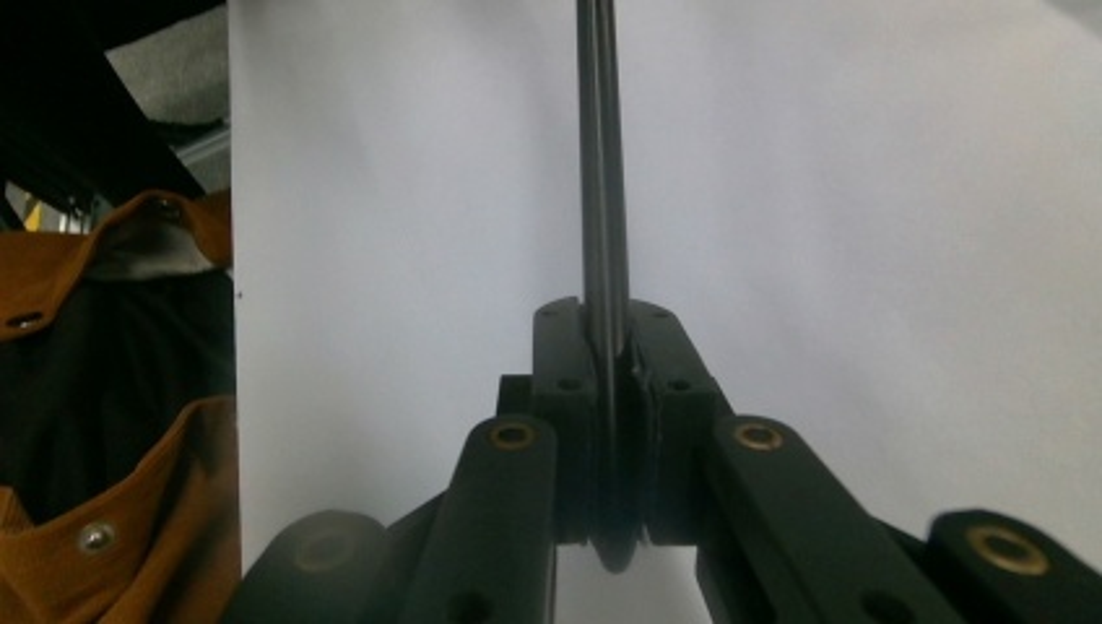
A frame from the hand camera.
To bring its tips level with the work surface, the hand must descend 4.4 cm.
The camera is 14.7 cm above the work surface.
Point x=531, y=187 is 0.0 cm above the work surface.
